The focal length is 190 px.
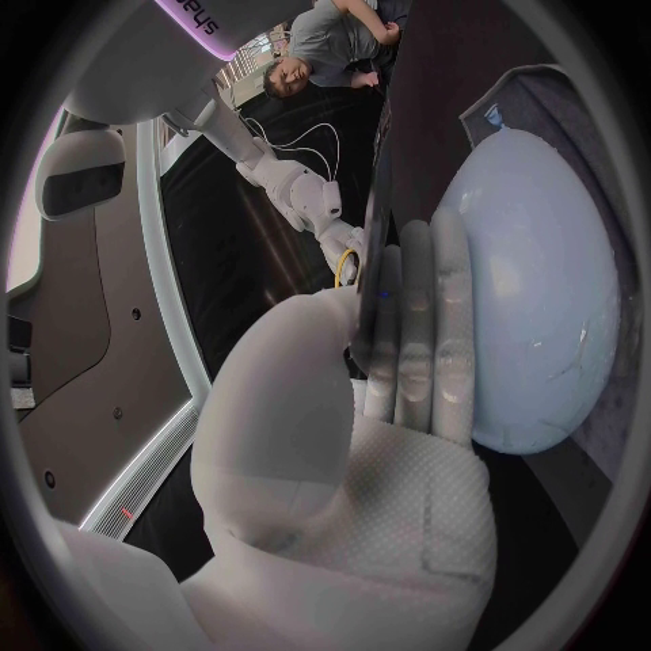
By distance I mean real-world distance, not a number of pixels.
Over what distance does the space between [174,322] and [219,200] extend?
765mm

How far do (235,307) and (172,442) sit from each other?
90.2 centimetres

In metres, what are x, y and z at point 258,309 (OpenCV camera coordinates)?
(-0.474, -0.084, 1.217)

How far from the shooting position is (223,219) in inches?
42.11

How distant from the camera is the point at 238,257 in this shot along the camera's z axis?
3.725 ft

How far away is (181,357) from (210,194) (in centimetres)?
96.0

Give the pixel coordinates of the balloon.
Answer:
[543,311]

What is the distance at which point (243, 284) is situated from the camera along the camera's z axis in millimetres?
1176

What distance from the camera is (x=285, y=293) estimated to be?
3.890 feet

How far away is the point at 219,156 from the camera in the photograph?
96.5cm

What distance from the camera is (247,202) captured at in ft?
3.50

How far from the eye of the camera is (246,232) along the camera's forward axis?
1.11m

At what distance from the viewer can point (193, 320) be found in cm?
119.3

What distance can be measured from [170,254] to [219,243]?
16.38 inches

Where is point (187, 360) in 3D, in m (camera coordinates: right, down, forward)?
(-1.045, 0.209, 1.148)
